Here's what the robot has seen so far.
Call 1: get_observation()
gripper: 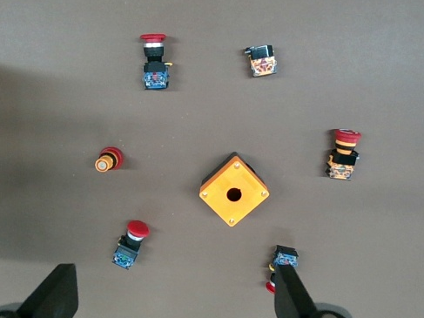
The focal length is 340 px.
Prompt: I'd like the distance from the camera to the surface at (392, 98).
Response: Estimated at 515 mm.

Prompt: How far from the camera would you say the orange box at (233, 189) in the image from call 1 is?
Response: It's about 501 mm away.

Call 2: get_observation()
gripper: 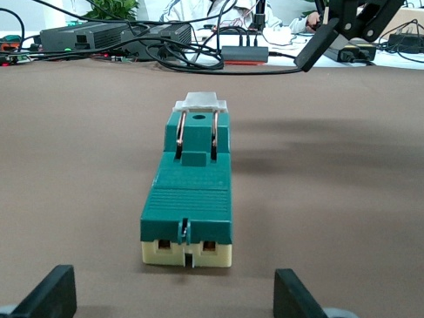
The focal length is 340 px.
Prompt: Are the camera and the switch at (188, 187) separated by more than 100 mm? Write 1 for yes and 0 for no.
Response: 1

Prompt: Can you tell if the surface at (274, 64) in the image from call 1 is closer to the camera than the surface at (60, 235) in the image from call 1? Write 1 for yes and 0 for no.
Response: 1

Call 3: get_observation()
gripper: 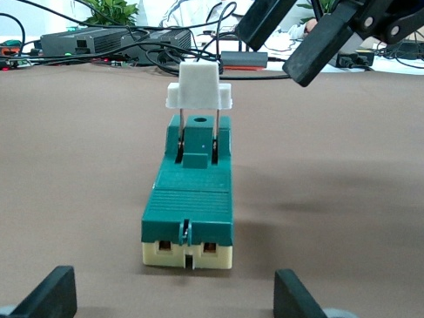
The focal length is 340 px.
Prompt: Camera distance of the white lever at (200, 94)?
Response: It's about 199 mm away.

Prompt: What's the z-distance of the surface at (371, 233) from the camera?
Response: 194 mm from the camera.

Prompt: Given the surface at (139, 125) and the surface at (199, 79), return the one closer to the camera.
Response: The surface at (199, 79) is closer to the camera.

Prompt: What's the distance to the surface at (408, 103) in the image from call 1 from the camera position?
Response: The surface at (408, 103) in the image from call 1 sits about 516 mm away.

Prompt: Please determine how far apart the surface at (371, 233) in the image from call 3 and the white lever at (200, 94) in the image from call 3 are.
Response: Best guess: 128 mm.

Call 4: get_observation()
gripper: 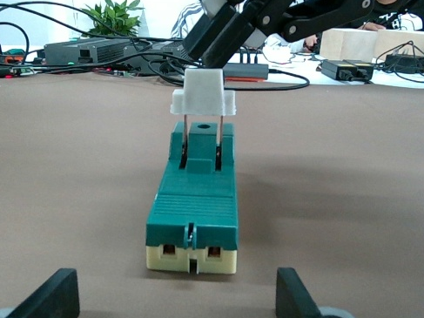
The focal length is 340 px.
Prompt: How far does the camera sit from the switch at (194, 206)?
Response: It's 170 mm away.

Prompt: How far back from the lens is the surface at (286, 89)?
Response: About 581 mm.

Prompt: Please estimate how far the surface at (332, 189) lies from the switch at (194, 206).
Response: Straight line: 128 mm.

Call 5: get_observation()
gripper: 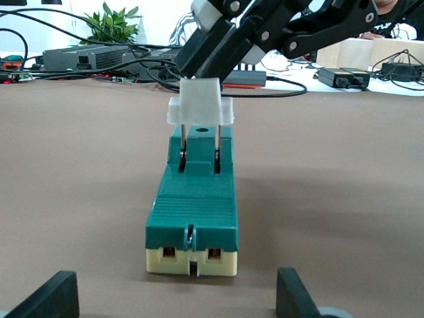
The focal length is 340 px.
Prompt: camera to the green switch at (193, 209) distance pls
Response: About 169 mm.

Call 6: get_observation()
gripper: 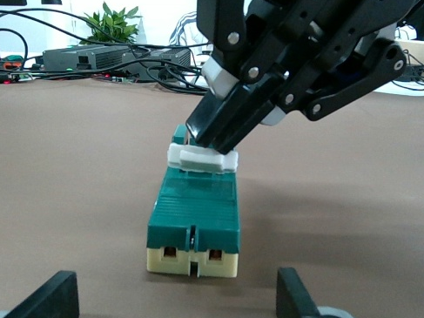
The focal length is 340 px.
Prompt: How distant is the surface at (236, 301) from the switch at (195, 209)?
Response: The distance is about 47 mm.

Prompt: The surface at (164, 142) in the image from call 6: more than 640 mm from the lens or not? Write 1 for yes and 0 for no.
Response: 0

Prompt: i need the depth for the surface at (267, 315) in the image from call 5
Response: It's about 144 mm away.

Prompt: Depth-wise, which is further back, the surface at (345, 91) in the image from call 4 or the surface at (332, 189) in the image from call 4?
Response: That would be the surface at (345, 91) in the image from call 4.

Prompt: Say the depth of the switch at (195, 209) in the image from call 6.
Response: The depth is 169 mm.

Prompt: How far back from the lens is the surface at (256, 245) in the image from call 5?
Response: The surface at (256, 245) in the image from call 5 sits about 190 mm away.

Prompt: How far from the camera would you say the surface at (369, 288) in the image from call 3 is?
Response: Around 157 mm.

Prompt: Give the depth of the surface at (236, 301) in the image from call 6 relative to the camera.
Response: Roughly 152 mm from the viewpoint.

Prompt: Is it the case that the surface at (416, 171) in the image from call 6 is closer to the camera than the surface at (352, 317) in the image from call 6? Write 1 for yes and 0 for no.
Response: 0

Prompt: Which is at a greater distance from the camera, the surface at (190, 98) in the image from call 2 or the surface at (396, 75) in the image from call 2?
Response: The surface at (396, 75) in the image from call 2 is farther.

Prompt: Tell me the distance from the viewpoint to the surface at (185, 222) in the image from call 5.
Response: Approximately 158 mm.

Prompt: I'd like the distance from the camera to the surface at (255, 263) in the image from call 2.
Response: Its depth is about 169 mm.

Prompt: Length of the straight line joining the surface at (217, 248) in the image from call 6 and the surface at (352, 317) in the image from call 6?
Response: Estimated: 64 mm.

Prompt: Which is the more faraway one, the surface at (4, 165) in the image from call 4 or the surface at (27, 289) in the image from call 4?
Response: I think the surface at (4, 165) in the image from call 4.

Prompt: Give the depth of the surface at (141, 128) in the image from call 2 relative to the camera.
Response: 337 mm or so.

